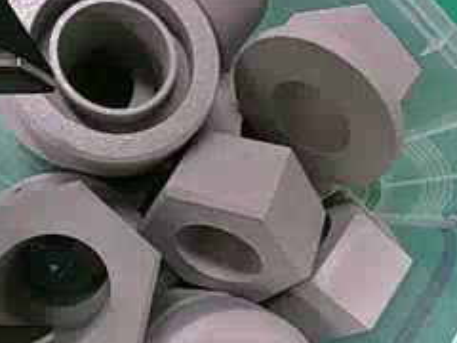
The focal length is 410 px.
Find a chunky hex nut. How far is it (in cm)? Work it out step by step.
Location: (235, 220)
Opposite edges: (159, 194), (316, 236)
Apparent size = √((316 − 159)² + (236 − 194)²) = 163 px
Real size ≈ 8.4 cm
Depth = focal length × real size ÷ apparent size = 410 × 8.4 ÷ 163 = 21.1 cm
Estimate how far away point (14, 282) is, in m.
0.21
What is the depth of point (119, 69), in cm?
24.2
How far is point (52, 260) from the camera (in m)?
0.26
